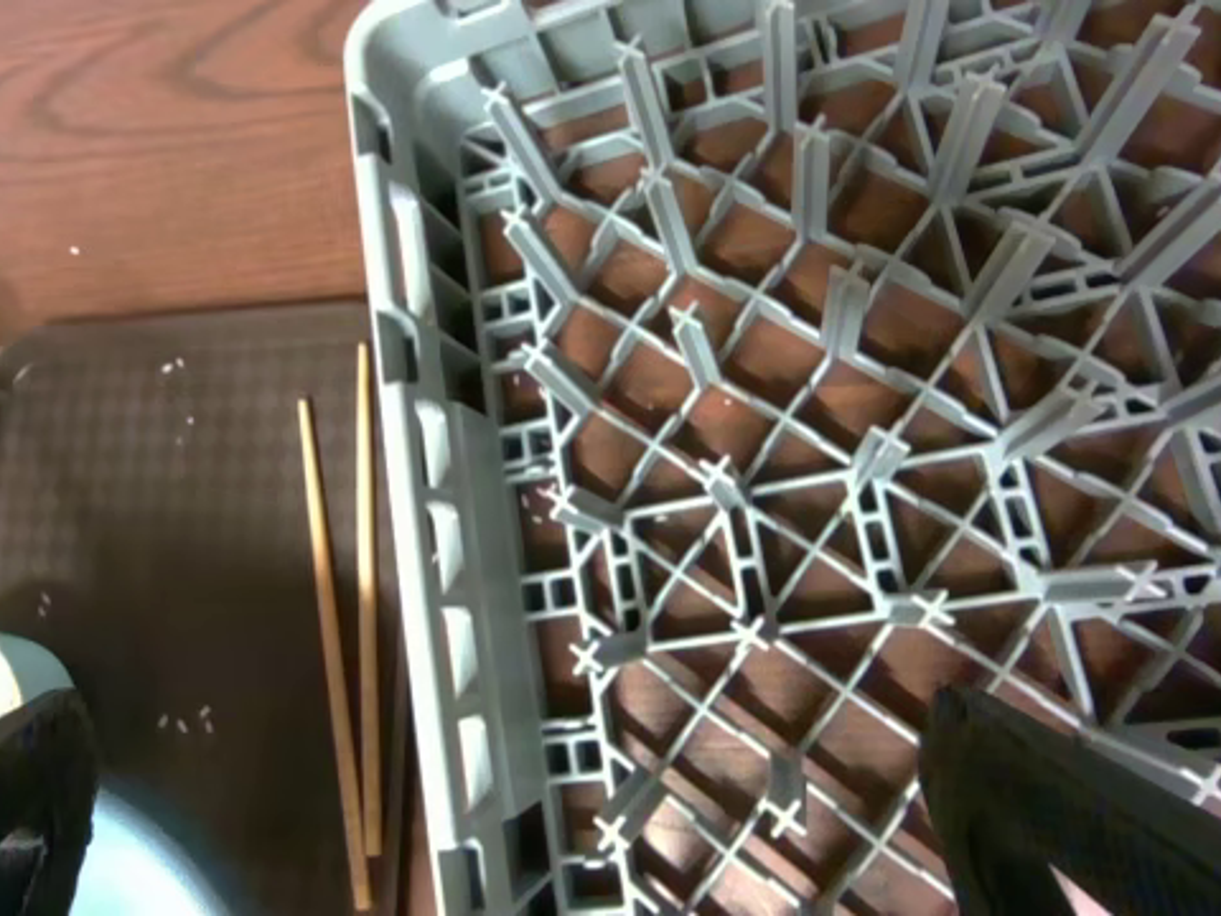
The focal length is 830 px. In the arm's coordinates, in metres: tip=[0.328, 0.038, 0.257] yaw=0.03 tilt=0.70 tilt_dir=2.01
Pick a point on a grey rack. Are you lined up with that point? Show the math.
Grey rack: pixel (970, 113)
Going straight down, the gripper lands at: (720, 665)
Gap right in the picture ≈ 0.097 m
Gap up in the picture ≈ 0.182 m
Picture right, in the arm's axes = (cos(yaw), sin(yaw)) = (cos(0.03), sin(0.03)) = (1.000, 0.030)
Picture up, in the arm's axes = (-sin(yaw), cos(yaw)) = (-0.030, 1.000)
Move = gap right × picture right + gap up × picture up = 0.097 × (1.000, 0.030) + 0.182 × (-0.030, 1.000) = (0.092, 0.185) m
New position = tip + move = (0.328, 0.038) + (0.092, 0.185) = (0.420, 0.223) m
Length of the move = √(0.092² + 0.185²) = 0.207 m
Lined up (within 0.02 m)? 0.207 ≥ 0.02, so no
